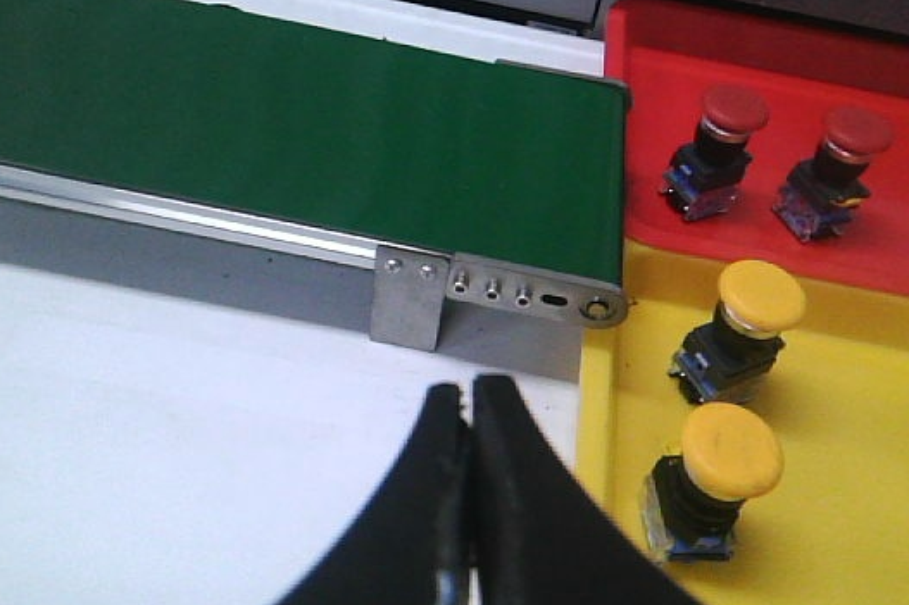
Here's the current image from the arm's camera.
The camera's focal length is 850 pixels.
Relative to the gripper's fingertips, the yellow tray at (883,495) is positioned 7.3 in to the right, 7.3 in down and 8.8 in forward.
